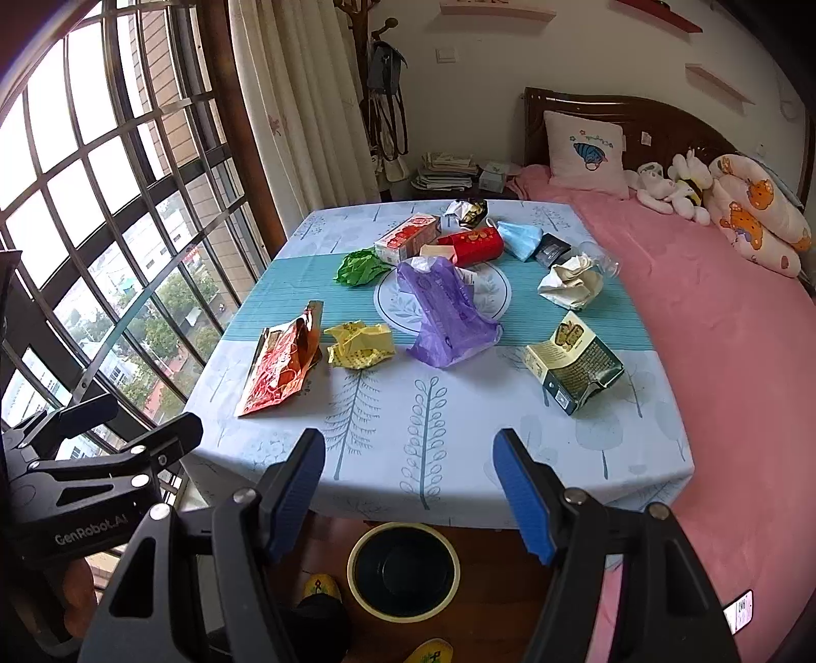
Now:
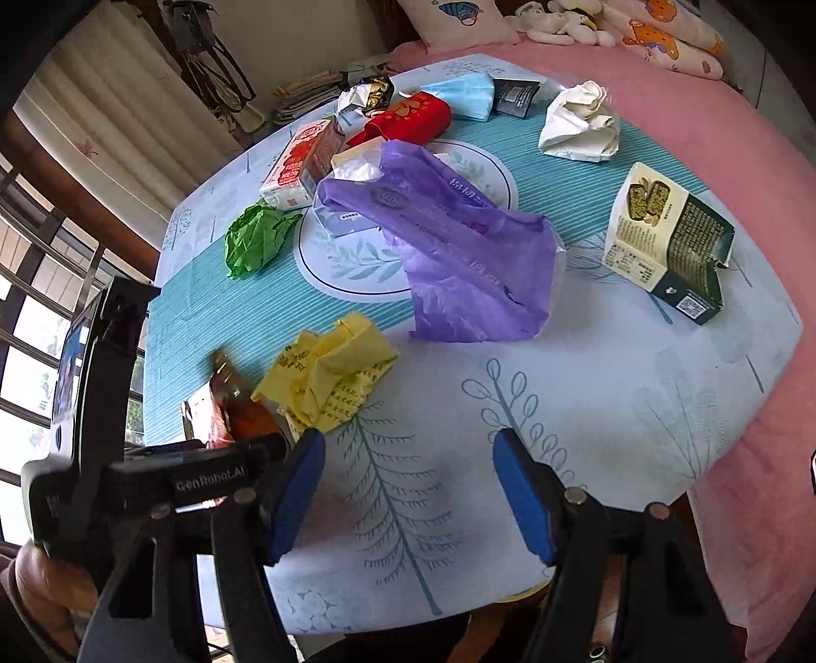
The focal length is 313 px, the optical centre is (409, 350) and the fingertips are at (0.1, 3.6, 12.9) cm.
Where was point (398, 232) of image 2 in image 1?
[419, 300]
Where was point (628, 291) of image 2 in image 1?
[528, 379]
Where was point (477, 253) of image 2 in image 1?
[446, 323]
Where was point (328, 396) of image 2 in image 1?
[354, 352]
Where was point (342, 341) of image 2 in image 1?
[374, 331]
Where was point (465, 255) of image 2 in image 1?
[439, 321]
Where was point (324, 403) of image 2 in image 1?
[350, 355]
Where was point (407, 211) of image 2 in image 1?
[426, 291]
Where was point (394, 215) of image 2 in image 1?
[419, 291]
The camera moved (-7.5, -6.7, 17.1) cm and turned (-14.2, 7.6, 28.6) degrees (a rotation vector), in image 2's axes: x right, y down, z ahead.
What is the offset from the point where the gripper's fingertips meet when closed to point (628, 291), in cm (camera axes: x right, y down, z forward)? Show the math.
Match in image 1: (528, 379)
Lens distortion: too large to triangulate
Depth: about 17.0 cm
Right of the camera: about 14.7 cm
Down from the camera: about -4.0 cm
Offset = (right, down, depth) - fingertips = (14.7, -4.0, 17.0) - (0.1, 3.6, 12.9) = (14.6, -7.6, 4.1) cm
If I closed now, would that point be between the fingertips? no
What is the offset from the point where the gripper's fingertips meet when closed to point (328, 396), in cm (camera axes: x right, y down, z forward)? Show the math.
Match in image 1: (354, 352)
Lens distortion: small
Corrected for the turn = (354, 352) rotated by (14.2, -7.6, -28.6) degrees = (299, 313)
Disparity in y = 313 - 396 = -83 px
Pixels from centre = 313 - 350 = -37 px
Depth = (focal length * move down - pixels from centre * move ahead) / disparity = (313 * (-6.7) - (-37) * 17.1) / (-83) = (-2097.1 - (-632.7)) / (-83) = -1464.4 / (-83) = 17.6 cm
Right of the camera = (x - centre x) * depth / focal length = (328 - 409) * 17.6 / 313 = -4.6 cm
Down from the camera = (y - centre y) * depth / focal length = (396 - 350) * 17.6 / 313 = 2.6 cm
Offset = (right, down, depth) - fingertips = (-4.6, 2.6, 17.6) - (0.1, 3.6, 12.9) = (-4.7, -1.0, 4.7) cm
If I closed now, would that point be between the fingertips? no
